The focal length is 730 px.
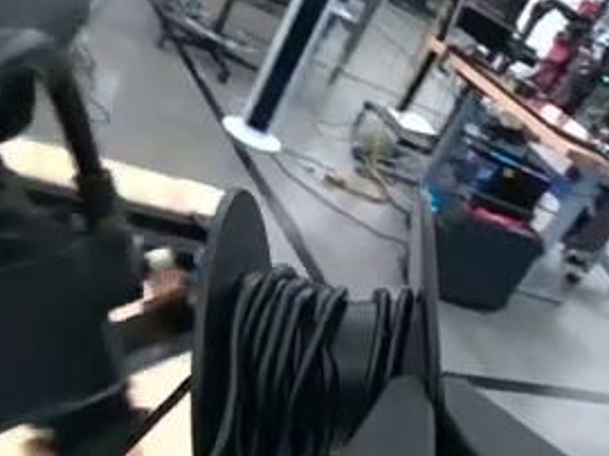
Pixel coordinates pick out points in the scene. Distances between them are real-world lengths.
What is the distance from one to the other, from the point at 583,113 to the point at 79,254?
3610mm

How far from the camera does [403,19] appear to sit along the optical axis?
5.129m

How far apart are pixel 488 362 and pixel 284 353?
2.758m

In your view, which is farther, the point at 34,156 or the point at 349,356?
the point at 34,156

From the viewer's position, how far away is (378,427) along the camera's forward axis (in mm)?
81

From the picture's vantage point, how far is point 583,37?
3.449 meters

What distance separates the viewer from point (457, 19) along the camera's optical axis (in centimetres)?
374.0

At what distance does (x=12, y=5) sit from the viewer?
0.473 feet

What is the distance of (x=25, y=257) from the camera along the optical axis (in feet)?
0.487

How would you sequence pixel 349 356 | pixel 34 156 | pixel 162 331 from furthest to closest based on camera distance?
1. pixel 34 156
2. pixel 162 331
3. pixel 349 356

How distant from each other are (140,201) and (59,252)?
1.984ft

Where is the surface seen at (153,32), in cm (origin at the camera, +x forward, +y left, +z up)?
(433.8, 85.5, 111.4)

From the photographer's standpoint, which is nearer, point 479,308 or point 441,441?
point 441,441

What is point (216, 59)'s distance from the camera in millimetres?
4322

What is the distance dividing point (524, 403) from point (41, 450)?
2.615 meters

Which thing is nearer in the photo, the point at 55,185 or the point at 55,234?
the point at 55,234

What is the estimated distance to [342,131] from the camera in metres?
4.442

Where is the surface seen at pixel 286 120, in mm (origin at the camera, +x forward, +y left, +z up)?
(4136, 91, 595)

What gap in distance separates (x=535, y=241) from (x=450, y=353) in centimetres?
69.9

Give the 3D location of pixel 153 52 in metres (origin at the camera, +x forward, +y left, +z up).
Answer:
(4.046, 0.799, 0.933)

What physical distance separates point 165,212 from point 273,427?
0.614 metres

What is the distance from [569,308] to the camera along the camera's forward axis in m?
3.665

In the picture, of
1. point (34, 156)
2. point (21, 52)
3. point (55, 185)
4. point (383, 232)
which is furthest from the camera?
point (383, 232)
